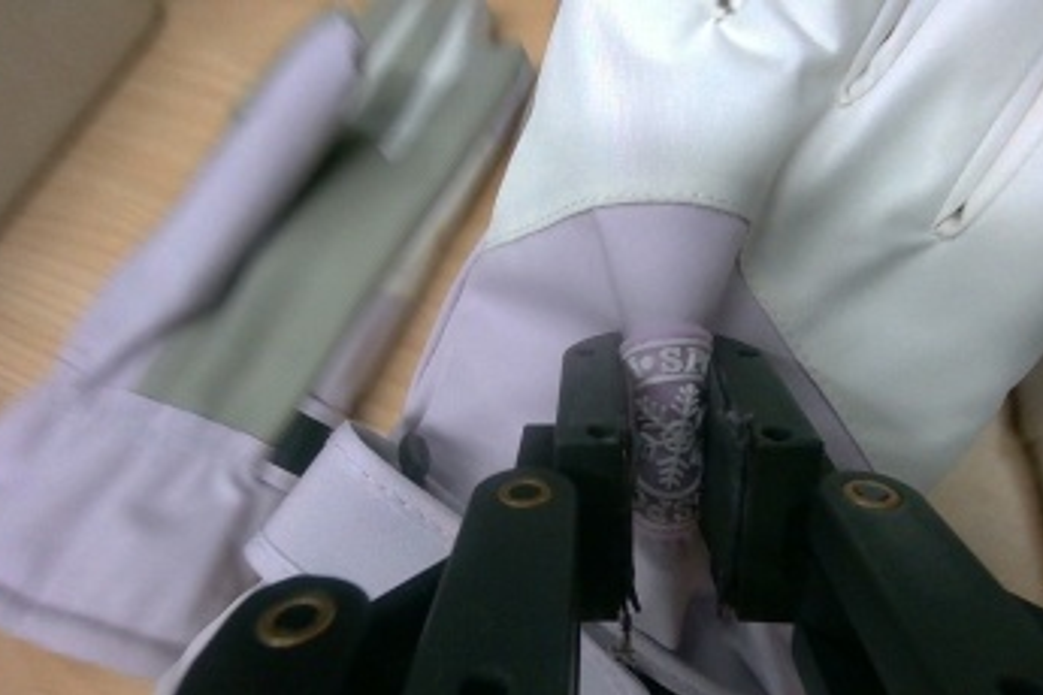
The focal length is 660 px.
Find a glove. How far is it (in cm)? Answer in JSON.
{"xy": [131, 472], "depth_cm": 17.9}
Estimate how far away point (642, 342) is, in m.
0.097
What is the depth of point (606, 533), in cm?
7.6
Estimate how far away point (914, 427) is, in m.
0.105
